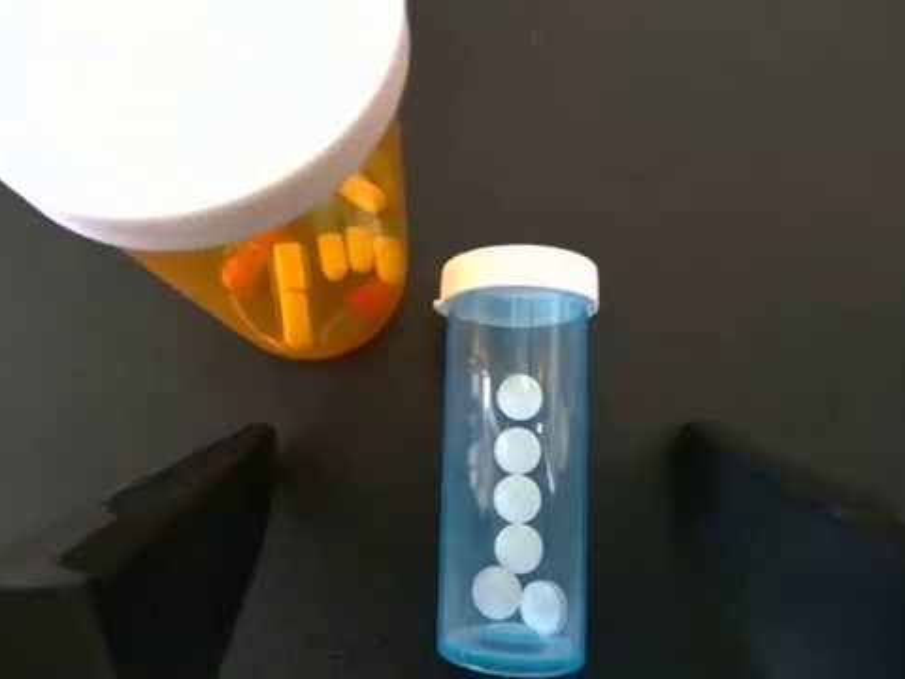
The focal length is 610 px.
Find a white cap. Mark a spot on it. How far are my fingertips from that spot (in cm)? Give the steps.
Where the fingertips would meet: at (480, 450), depth ≈ 11.0 cm
White cap: at (542, 266), depth ≈ 8.7 cm
Ahead = object depth - fingertip depth = 8.7 - 11.0 = -2.3 cm
Right of the fingertips ≈ 0.7 cm
Down from the fingertips ≈ -3.0 cm
Straight-line distance = √(ahead² + right² + down²) = √((-2.3)² + 0.7² + (-3.0)²) = 3.8 cm
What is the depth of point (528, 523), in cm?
9.0
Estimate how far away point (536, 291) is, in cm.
8.9
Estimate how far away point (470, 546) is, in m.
0.09
